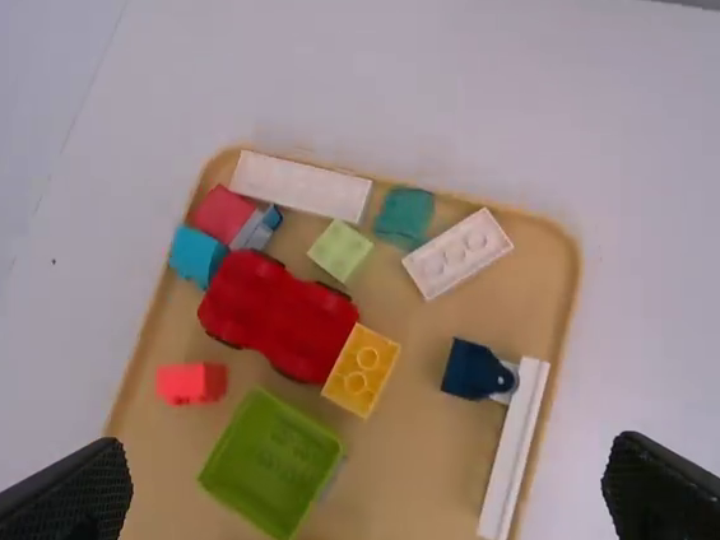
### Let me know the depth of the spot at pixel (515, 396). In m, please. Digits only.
0.263

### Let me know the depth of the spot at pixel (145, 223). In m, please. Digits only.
0.370

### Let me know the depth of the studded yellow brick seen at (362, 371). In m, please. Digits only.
0.299

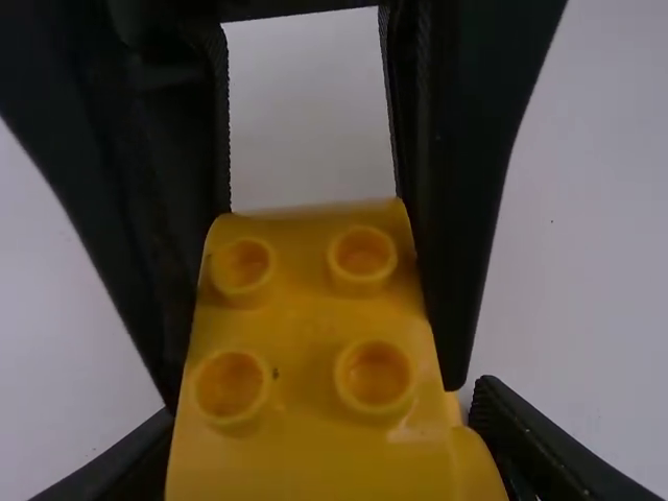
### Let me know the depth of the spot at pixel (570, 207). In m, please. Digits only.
0.133

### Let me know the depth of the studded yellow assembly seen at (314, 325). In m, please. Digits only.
0.054

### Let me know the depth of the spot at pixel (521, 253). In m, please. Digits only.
0.124

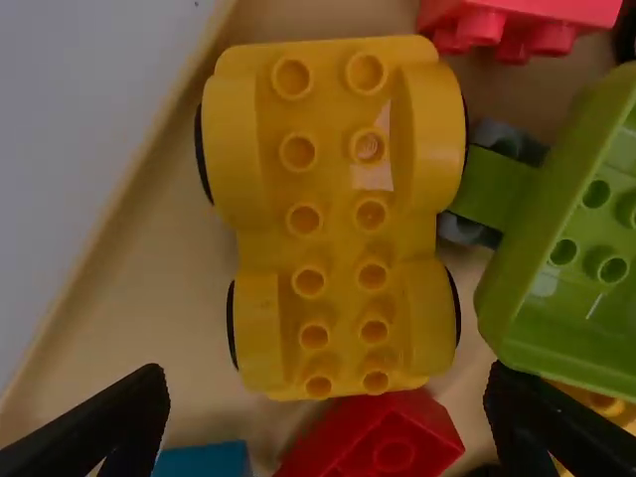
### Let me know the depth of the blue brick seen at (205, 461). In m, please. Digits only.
0.139

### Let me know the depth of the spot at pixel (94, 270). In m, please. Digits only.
0.123

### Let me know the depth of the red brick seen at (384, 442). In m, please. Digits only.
0.123

